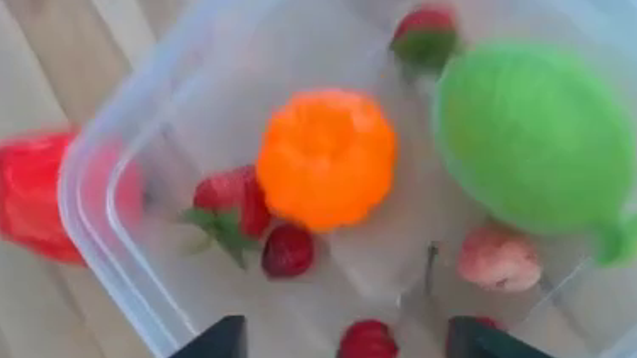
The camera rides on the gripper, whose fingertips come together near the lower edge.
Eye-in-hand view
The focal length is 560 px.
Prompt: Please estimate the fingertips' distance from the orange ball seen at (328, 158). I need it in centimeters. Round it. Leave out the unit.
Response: 9

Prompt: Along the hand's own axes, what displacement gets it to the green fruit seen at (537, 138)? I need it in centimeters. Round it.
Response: right 5, up 3, forward 6

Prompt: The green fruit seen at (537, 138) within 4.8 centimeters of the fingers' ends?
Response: no

